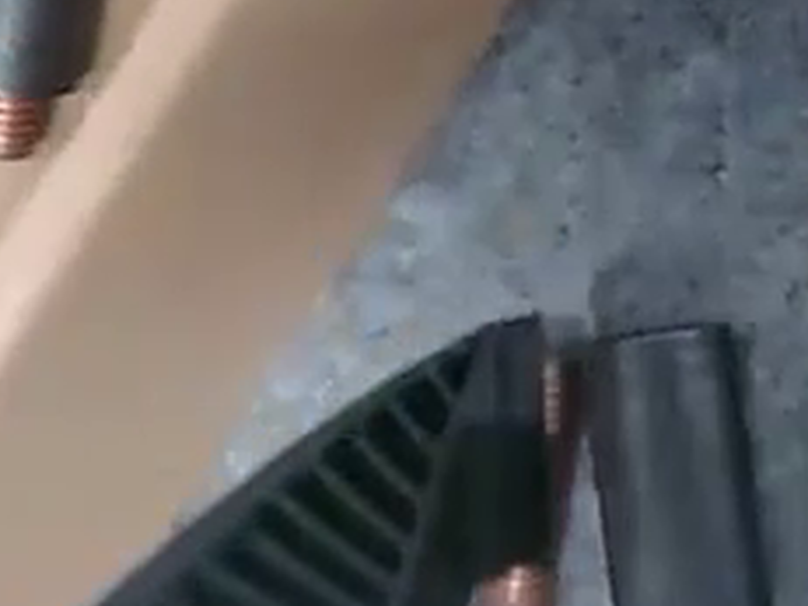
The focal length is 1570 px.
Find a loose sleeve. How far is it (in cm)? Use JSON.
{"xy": [673, 485], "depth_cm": 17.5}
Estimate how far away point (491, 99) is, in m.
0.200
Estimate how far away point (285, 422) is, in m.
0.201
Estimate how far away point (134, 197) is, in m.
0.137
